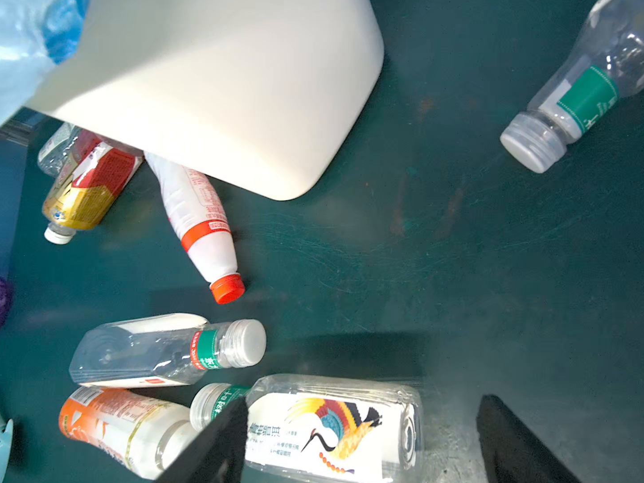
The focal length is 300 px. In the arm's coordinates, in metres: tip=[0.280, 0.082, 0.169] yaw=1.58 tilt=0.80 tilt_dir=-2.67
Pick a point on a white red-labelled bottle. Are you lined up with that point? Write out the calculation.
White red-labelled bottle: at (190, 199)
Going straight down, the gripper lands at: (439, 357)
Offset right in the image ≈ -0.243 m
Offset up in the image ≈ 0.147 m
Image right, in the arm's axes = (cos(yaw), sin(yaw)) = (cos(1.58), sin(1.58)) = (-0.009, 1.000)
Image up, in the arm's axes = (-sin(yaw), cos(yaw)) = (-1.000, -0.009)
Move = offset right × image right + offset up × image up = -0.243 × (-0.009, 1.000) + 0.147 × (-1.000, -0.009) = (-0.145, -0.244) m
Goal = tip + move = (0.280, 0.082) + (-0.145, -0.244) = (0.135, -0.162) m
Length of the move = √((-0.145)² + (-0.244)²) = 0.284 m
Lined up (within 0.02 m)? 0.284 ≥ 0.02, so no
